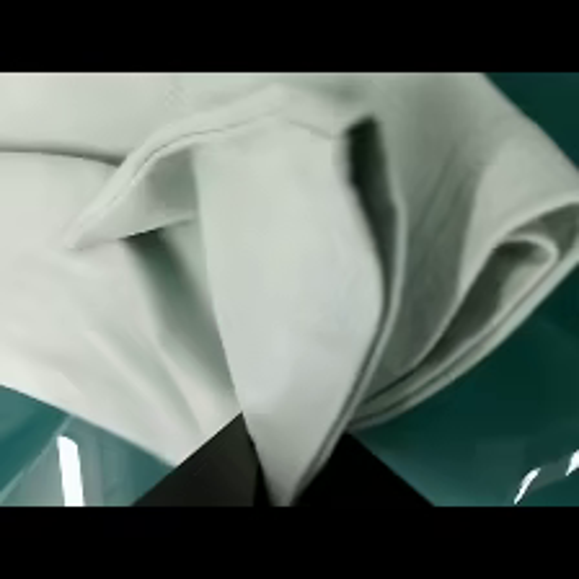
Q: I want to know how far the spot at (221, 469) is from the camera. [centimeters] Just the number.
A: 11.9
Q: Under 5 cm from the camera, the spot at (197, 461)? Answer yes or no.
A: No
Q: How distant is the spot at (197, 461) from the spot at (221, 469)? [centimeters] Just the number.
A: 0.6
